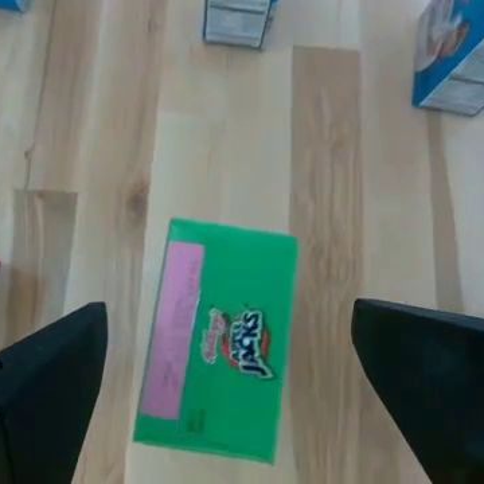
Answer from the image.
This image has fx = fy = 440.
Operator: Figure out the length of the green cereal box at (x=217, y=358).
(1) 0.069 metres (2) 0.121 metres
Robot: 1
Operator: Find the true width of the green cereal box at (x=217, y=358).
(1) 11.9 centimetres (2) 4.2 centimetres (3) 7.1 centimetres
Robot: 2
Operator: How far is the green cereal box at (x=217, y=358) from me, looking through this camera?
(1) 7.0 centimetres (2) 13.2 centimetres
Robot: 2
